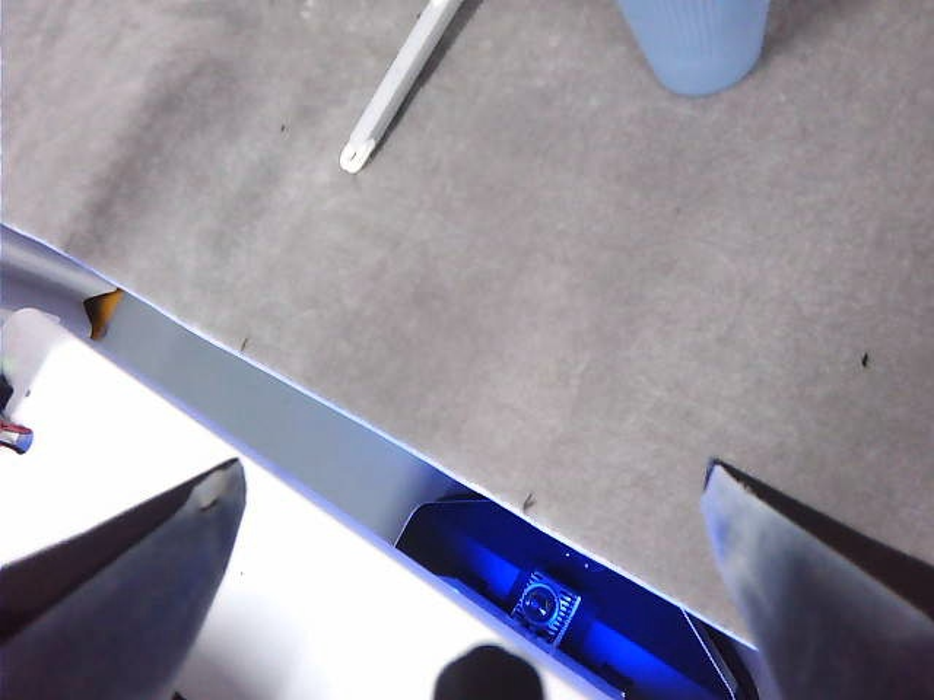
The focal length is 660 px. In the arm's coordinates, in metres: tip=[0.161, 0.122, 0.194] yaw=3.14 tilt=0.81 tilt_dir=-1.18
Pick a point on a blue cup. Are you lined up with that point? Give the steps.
Blue cup: at (702, 44)
Where the gripper would land, going straight down: (628, 545)
Error right in the picture ≈ 0.059 m
Error up in the picture ≈ 0.209 m
Picture right, in the arm's axes = (cos(yaw), sin(yaw)) = (cos(3.14), sin(3.14)) = (-1.000, 0.002)
Picture up, in the arm's axes = (-sin(yaw), cos(yaw)) = (-0.002, -1.000)
Move = error right · picture right + error up · picture up = 0.059 · (-1.000, 0.002) + 0.209 · (-0.002, -1.000) = (-0.059, -0.209) m
Target = tip + move = (0.161, 0.122) + (-0.059, -0.209) = (0.102, -0.087) m
Distance to move = √((-0.059)² + (-0.209)²) = 0.217 m
Lined up (within 0.02 m)? 0.217 ≥ 0.02, so no
